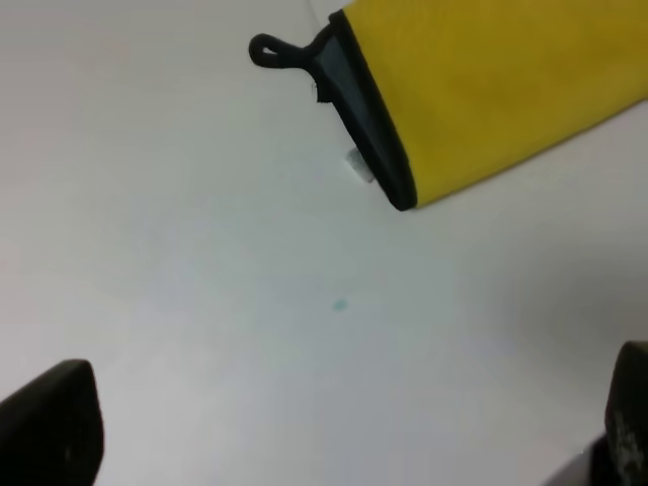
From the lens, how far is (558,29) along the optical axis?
38.7 centimetres

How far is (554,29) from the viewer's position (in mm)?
387

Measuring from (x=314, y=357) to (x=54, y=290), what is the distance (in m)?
0.183

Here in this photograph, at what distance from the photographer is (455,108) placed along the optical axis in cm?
38.8

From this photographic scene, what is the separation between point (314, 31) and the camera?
427 millimetres

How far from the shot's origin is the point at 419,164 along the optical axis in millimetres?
384

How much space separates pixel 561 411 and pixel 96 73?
382 millimetres

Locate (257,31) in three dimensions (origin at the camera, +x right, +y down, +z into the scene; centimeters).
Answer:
(-4.5, -14.5, 43.1)

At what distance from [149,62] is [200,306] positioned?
0.576 feet

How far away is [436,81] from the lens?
39.1cm

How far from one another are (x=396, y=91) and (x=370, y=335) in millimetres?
157

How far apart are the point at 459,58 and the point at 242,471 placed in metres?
0.295

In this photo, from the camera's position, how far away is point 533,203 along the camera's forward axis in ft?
1.305

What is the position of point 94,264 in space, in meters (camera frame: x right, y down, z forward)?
(-0.155, 0.017, 0.421)

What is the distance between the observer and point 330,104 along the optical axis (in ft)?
1.380

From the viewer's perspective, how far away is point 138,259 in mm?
418

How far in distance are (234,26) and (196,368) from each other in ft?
0.772

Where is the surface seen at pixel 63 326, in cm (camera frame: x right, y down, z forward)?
(-17.4, 5.8, 41.7)
